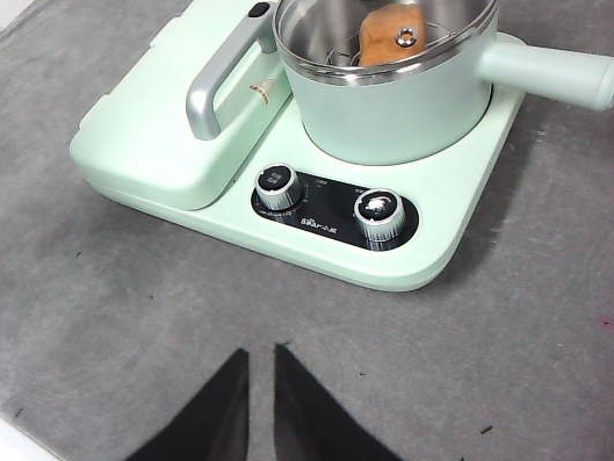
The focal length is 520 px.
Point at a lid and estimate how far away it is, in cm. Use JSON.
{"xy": [323, 9], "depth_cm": 38.7}
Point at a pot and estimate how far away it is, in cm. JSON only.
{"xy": [392, 113], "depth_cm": 35.6}
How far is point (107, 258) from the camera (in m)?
0.510
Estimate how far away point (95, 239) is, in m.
0.530
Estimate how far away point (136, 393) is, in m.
0.416
